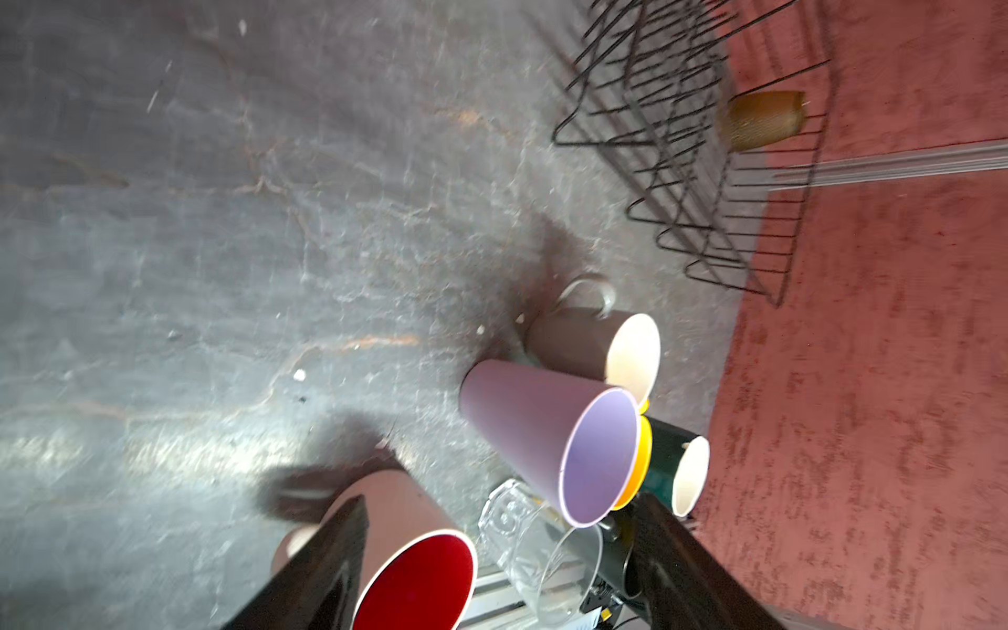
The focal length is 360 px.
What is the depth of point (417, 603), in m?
0.257
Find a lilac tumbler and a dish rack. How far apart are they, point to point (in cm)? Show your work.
Lilac tumbler: at (558, 423), depth ~ 21.5 cm
Dish rack: at (743, 58), depth ~ 56.0 cm
Offset across the image ~ 56.3 cm
Depth offset = 56.0 - 21.5 = 34.5 cm
Straight-line distance = sqrt(offset across the image**2 + depth offset**2) = sqrt(56.3**2 + 34.5**2) = 66.0 cm
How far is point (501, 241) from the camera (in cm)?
31.7
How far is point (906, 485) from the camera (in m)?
0.569
